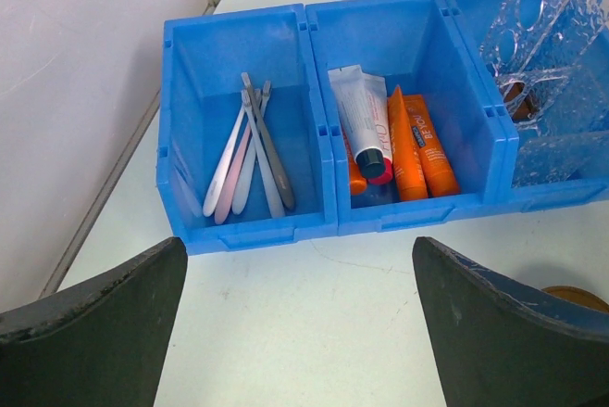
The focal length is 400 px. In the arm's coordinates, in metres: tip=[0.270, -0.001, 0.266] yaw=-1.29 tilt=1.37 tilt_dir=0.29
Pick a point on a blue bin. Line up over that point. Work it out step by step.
Blue bin: pixel (221, 45)
Going straight down, the gripper lands at: (308, 351)
Gap right in the picture: about -0.095 m
Gap up in the picture: about 0.322 m
Picture right, in the arm's axes = (cos(yaw), sin(yaw)) = (cos(-1.29), sin(-1.29)) = (0.277, -0.961)
Picture up, in the arm's axes = (-sin(yaw), cos(yaw)) = (0.961, 0.277)
Move = gap right * picture right + gap up * picture up = -0.095 * (0.277, -0.961) + 0.322 * (0.961, 0.277) = (0.283, 0.180) m
Goal = tip + move = (0.270, -0.001) + (0.283, 0.180) = (0.553, 0.179) m
Length of the move = sqrt(0.283^2 + 0.180^2) = 0.335 m
Lined up before the move (within 0.02 m)? 0.335 >= 0.02, so no
